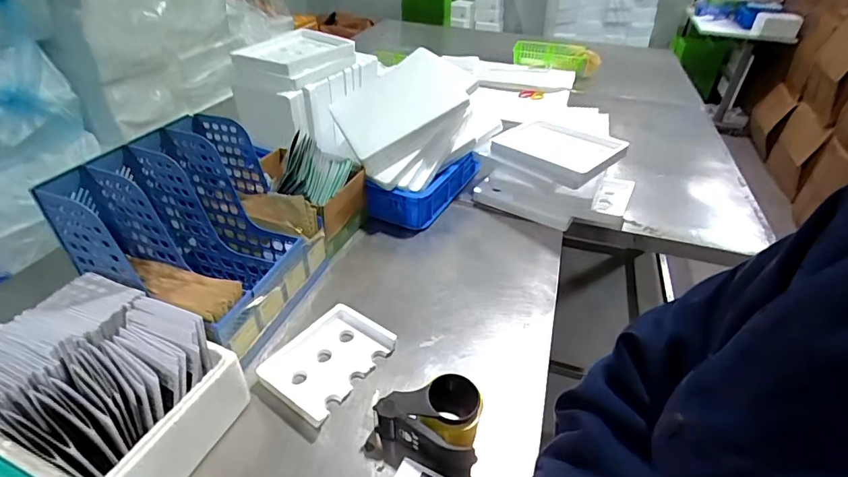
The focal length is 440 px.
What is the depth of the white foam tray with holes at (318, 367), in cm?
76.7
